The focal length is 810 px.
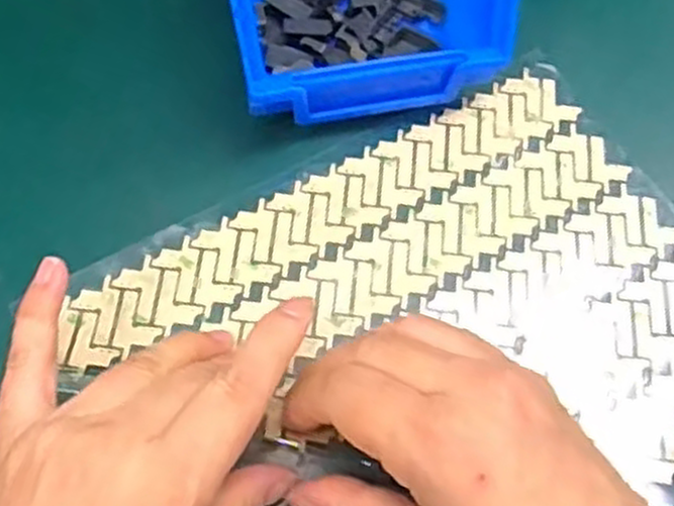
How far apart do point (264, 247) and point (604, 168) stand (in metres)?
0.15

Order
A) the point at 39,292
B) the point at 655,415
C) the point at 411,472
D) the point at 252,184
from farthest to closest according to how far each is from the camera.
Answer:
the point at 252,184
the point at 655,415
the point at 39,292
the point at 411,472

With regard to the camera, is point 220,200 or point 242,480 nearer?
point 242,480

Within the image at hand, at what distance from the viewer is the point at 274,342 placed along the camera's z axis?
0.823ft

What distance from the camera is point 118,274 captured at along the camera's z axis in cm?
30.8

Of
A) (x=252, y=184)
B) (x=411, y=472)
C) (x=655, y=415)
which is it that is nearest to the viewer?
(x=411, y=472)

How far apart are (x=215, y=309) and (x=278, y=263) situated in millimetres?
30

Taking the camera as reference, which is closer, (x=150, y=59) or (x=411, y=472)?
(x=411, y=472)

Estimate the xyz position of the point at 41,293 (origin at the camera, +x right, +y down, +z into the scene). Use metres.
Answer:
(-0.095, 0.013, 0.259)

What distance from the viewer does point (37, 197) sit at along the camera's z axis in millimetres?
322

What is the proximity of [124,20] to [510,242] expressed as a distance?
200 mm

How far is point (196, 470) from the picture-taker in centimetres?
22.2

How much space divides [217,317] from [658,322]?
16.8cm

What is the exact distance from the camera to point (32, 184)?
1.067 feet

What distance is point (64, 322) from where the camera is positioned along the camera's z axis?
0.30 metres

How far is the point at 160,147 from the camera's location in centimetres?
33.7

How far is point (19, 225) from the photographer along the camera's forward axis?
0.32 meters

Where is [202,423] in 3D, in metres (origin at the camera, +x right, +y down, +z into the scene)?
(-0.038, 0.048, 0.231)

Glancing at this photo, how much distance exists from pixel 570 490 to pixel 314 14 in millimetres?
221

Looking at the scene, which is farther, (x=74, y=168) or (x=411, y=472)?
(x=74, y=168)

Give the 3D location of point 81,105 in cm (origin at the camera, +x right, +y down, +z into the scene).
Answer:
(-11.0, -6.4, 34.2)

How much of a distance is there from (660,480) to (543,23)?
0.20 meters

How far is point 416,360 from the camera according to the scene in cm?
24.4
